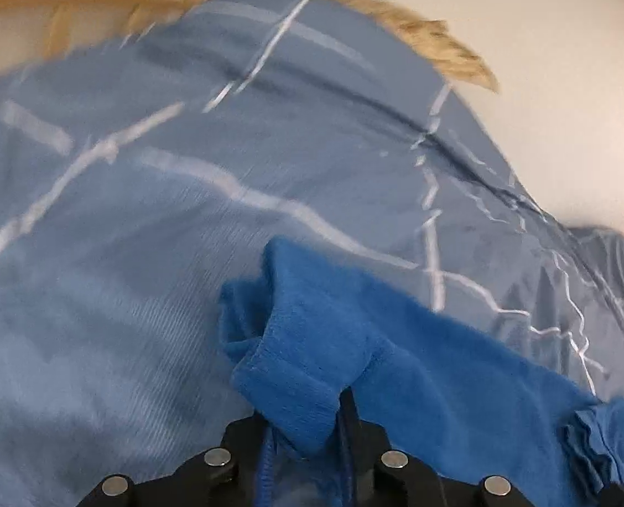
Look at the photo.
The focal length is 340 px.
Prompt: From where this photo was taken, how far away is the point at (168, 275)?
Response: 191 mm.

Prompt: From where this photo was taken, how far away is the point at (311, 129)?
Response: 448 mm.

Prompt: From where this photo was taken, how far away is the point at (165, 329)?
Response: 162 mm.

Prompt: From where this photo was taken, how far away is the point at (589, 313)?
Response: 440 mm.

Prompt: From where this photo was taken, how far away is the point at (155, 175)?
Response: 249 mm.

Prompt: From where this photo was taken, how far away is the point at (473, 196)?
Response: 538 mm.

